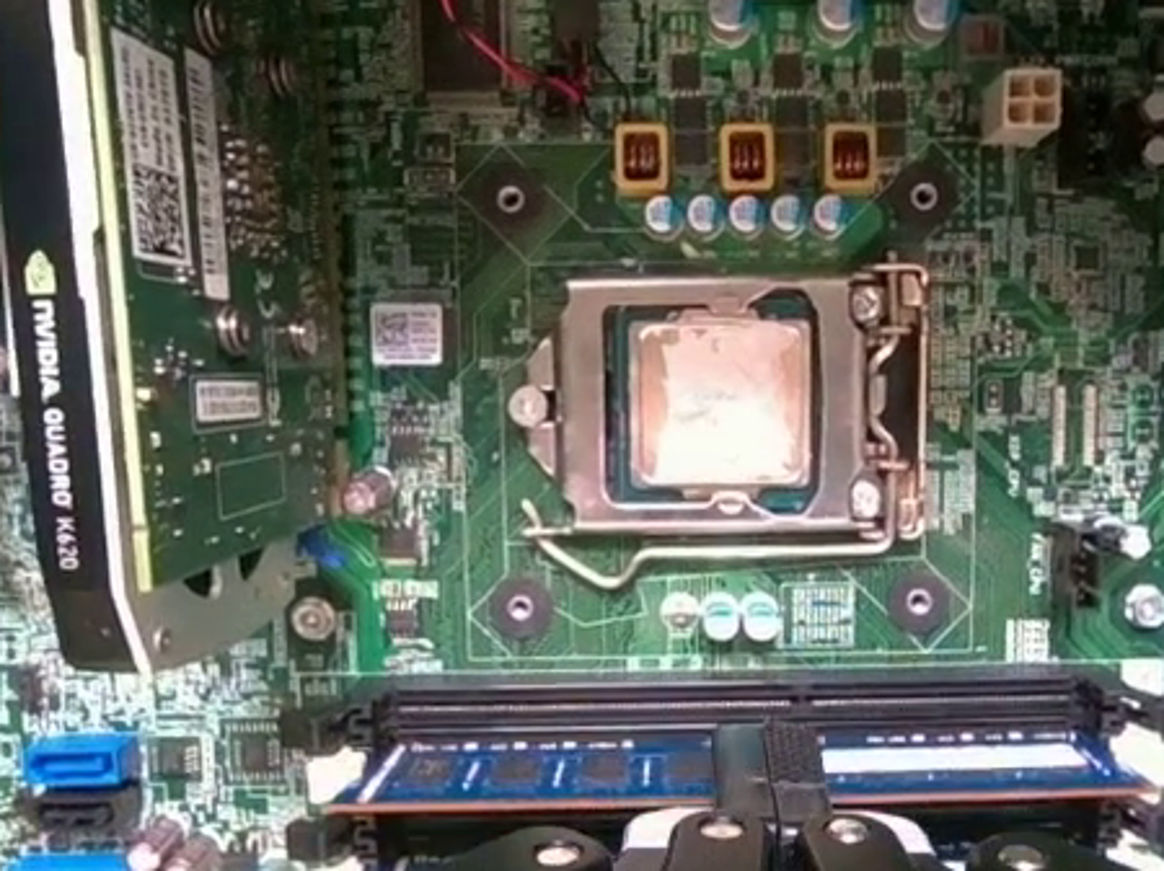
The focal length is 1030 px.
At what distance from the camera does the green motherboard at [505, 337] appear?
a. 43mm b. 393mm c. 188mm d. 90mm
c
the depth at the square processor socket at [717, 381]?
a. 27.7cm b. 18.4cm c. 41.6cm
b
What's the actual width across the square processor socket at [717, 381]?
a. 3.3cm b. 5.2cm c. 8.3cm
a
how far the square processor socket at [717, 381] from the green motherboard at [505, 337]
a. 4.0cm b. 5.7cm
a
